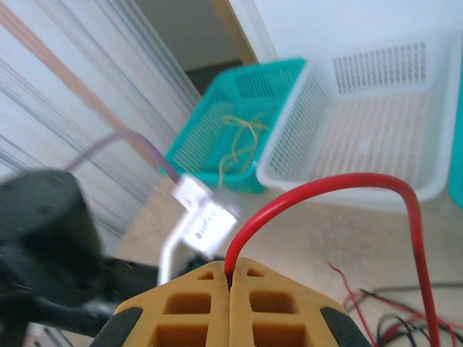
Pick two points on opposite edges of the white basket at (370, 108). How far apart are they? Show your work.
True size ≈ 27.2 cm
Opposite edges: (285, 104), (454, 117)
Apparent size = √((454 - 285)² + (117 - 104)²) = 169 px
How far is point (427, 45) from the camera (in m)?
0.499
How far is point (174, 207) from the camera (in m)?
0.707
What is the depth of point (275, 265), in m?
0.481
